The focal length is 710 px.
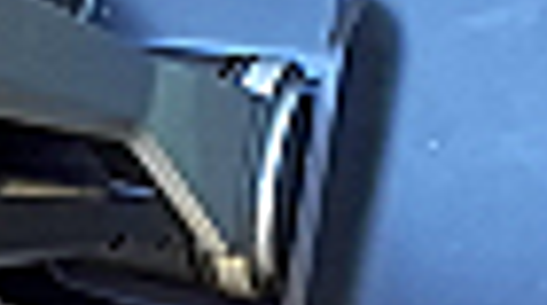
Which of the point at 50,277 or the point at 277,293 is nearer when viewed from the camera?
the point at 277,293

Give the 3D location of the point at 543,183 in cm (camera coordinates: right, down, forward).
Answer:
(13.6, 1.6, 36.8)

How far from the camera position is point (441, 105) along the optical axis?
1.256ft

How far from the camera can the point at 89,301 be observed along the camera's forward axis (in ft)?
1.434

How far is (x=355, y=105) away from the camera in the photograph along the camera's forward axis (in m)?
0.391

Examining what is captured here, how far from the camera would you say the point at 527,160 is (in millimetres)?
371

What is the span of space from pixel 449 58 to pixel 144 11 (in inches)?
7.97

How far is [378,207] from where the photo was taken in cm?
37.9

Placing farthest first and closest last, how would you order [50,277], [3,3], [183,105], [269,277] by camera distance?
[50,277] > [269,277] > [183,105] > [3,3]

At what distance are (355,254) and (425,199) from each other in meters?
0.047

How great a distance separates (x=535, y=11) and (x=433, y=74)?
0.061 meters

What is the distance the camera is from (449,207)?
37.3 centimetres

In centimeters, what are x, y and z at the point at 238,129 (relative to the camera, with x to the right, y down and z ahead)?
(-1.5, -1.0, 30.1)

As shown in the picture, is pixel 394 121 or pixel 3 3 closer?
pixel 3 3

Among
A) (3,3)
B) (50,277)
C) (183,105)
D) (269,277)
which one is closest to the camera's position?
(3,3)

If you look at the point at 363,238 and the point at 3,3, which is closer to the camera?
the point at 3,3

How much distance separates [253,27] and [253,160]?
0.519 ft

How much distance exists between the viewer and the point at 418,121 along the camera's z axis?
0.383 meters

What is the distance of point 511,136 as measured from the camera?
374 mm

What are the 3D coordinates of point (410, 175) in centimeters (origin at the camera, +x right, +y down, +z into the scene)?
(7.2, 1.3, 37.9)

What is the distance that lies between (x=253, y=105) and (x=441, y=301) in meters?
0.147

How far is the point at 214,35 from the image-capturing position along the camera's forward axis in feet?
1.487

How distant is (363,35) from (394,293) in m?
0.143
